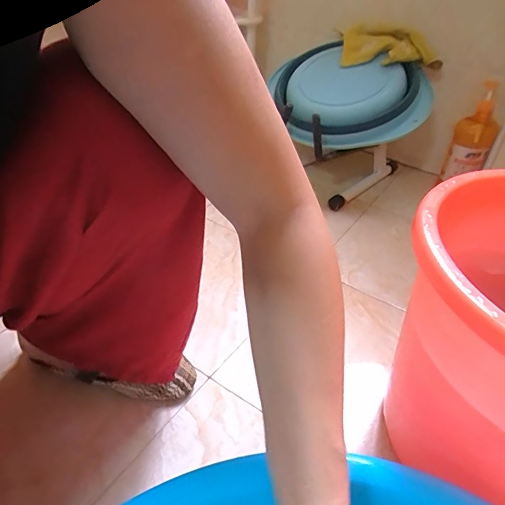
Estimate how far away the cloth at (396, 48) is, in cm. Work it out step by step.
Opposite edges: (340, 58), (442, 61)
Actual size ≈ 24.6 cm
Apparent size = sqrt((442 - 340)^2 + (61 - 58)^2) = 102 px
Focal length ≈ 390 px
Depth = focal length * actual size / apparent size = 390 * 24.6 / 102 = 94.1 cm
